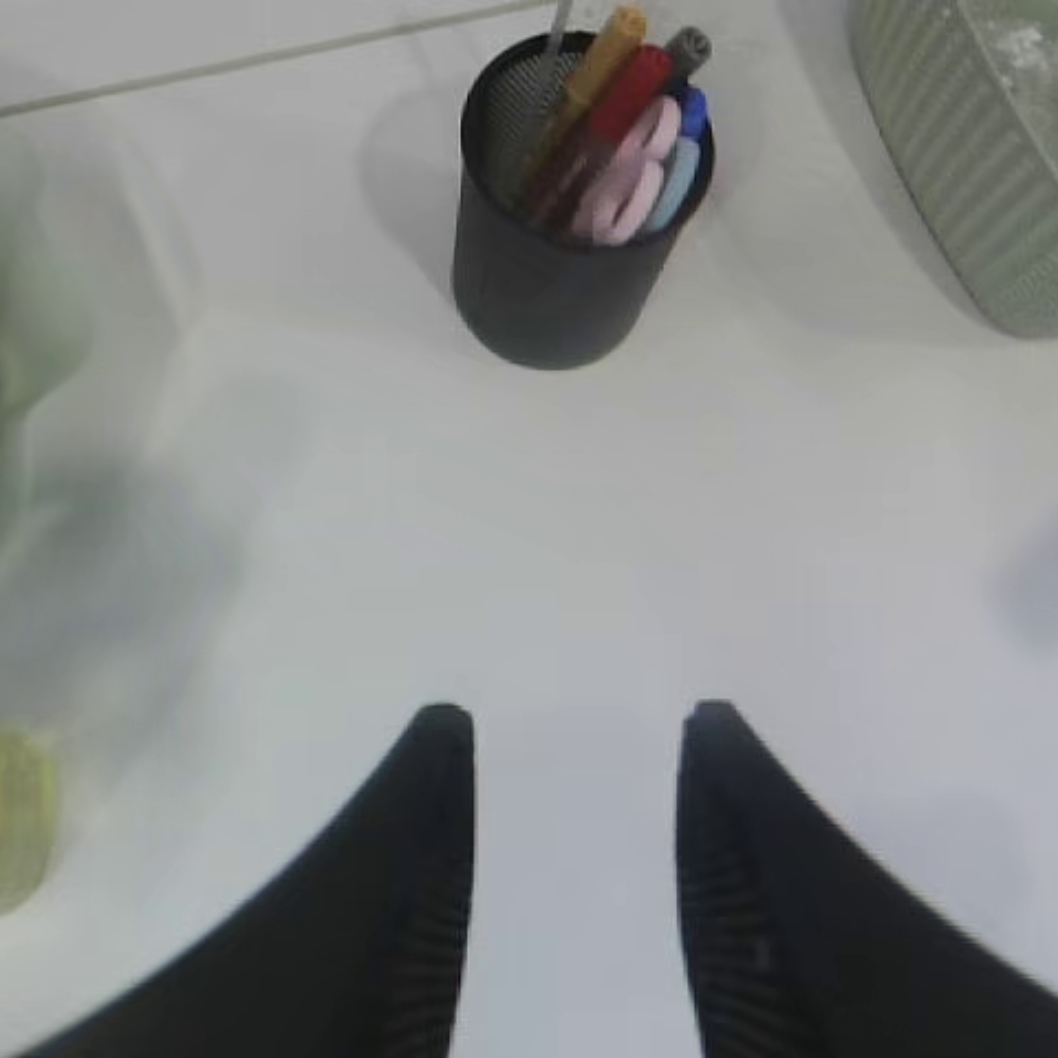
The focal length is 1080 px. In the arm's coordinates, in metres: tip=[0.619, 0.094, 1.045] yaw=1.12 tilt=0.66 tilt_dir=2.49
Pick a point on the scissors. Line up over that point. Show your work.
Scissors: at (627, 181)
Going straight down, the gripper lands at: (447, 794)
Offset right in the image ≈ 0.044 m
Offset up in the image ≈ 0.186 m
Image right, in the arm's axes = (cos(yaw), sin(yaw)) = (cos(1.12), sin(1.12)) = (0.436, 0.900)
Image up, in the arm's axes = (-sin(yaw), cos(yaw)) = (-0.900, 0.436)
Move = offset right × image right + offset up × image up = 0.044 × (0.436, 0.900) + 0.186 × (-0.900, 0.436) = (-0.148, 0.121) m
Target = tip + move = (0.619, 0.094) + (-0.148, 0.121) = (0.471, 0.215) m
Length of the move = √((-0.148)² + 0.121²) = 0.191 m
Lined up before the move (within 0.02 m)? 0.191 ≥ 0.02, so no
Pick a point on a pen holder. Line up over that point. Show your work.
Pen holder: at (558, 265)
Going straight down, the gripper lands at: (447, 794)
Offset right in the image ≈ 0.024 m
Offset up in the image ≈ 0.161 m
Image right, in the arm's axes = (cos(yaw), sin(yaw)) = (cos(1.12), sin(1.12)) = (0.436, 0.900)
Image up, in the arm's axes = (-sin(yaw), cos(yaw)) = (-0.900, 0.436)
Move = offset right × image right + offset up × image up = 0.024 × (0.436, 0.900) + 0.161 × (-0.900, 0.436) = (-0.134, 0.092) m
Target = tip + move = (0.619, 0.094) + (-0.134, 0.092) = (0.485, 0.186) m
Length of the move = √((-0.134)² + 0.092²) = 0.163 m
Lined up before the move (within 0.02 m)? 0.163 ≥ 0.02, so no
